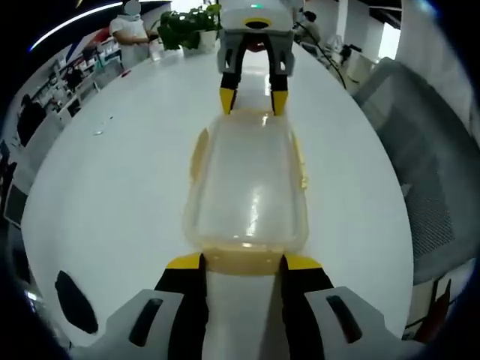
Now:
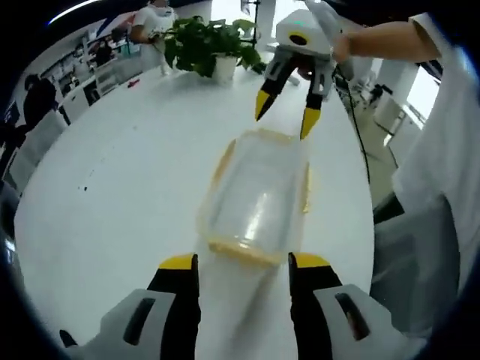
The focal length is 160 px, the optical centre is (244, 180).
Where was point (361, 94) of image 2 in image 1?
[331, 58]
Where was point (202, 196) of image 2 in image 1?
[218, 84]
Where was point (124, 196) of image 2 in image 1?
[154, 102]
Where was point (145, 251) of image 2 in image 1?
[180, 113]
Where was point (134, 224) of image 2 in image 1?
[167, 107]
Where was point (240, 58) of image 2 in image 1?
[217, 31]
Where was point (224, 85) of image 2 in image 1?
[209, 52]
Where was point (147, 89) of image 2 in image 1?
[143, 70]
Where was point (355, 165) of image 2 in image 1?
[321, 71]
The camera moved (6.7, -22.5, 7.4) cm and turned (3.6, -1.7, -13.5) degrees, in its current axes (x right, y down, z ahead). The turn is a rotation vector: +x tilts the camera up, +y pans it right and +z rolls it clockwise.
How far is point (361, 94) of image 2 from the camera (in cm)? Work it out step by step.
Same point in image 1: (331, 58)
Lens distortion: too large to triangulate
Depth by eye ≈ 271.9 cm
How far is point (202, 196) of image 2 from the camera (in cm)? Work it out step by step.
Same point in image 1: (218, 84)
Lens distortion: too large to triangulate
Depth by eye ≈ 24.3 cm
